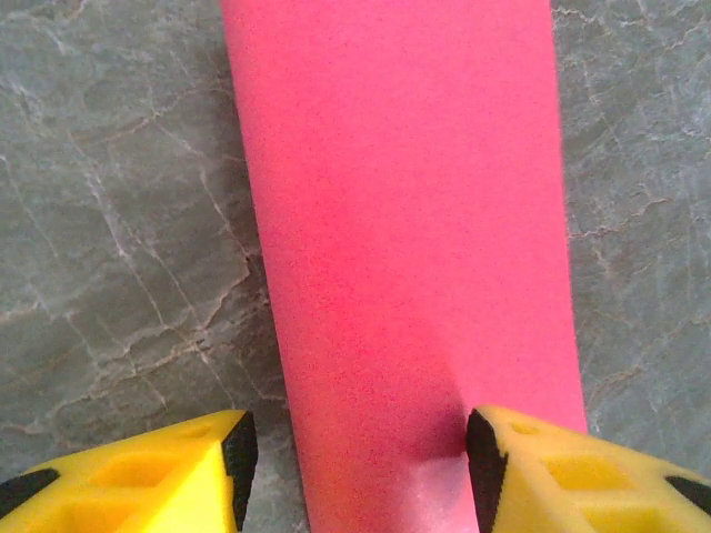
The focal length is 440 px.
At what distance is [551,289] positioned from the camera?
110mm

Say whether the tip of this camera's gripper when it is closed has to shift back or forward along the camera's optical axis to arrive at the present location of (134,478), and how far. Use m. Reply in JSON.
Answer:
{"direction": "back", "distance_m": 0.019}

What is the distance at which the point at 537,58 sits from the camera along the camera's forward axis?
0.336ft

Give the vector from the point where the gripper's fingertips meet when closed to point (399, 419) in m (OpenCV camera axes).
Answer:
(0.010, -0.001, 0.002)

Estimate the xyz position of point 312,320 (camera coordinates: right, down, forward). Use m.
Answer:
(-0.008, 0.011, 0.091)

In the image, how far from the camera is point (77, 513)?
61mm

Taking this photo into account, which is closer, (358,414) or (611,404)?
(358,414)

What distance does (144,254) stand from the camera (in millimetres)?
92

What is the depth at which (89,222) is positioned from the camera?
0.09 m

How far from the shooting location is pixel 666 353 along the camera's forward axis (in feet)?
0.55

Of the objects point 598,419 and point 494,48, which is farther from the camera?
point 598,419

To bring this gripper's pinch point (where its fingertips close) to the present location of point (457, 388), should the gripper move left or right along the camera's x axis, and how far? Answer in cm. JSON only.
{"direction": "right", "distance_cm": 2.3}

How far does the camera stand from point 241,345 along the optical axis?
102 millimetres

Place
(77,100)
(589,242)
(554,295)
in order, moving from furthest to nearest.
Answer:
(589,242)
(554,295)
(77,100)

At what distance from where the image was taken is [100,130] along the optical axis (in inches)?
3.45

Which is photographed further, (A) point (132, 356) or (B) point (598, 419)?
(B) point (598, 419)

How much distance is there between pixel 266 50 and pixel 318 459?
0.09 meters

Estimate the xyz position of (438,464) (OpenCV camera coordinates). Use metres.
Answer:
(0.020, 0.045, 0.099)

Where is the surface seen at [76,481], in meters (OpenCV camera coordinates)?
(-0.041, 0.032, 0.064)

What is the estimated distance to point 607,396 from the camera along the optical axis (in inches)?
6.12

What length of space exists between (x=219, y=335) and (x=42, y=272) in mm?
37

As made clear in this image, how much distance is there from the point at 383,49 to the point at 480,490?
0.09 m

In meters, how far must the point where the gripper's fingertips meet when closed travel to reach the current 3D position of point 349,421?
0.003

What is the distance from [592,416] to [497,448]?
0.337ft

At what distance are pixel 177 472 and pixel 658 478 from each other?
0.07m

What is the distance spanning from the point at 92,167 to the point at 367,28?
0.200 feet

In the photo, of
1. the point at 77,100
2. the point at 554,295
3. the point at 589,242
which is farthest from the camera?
the point at 589,242
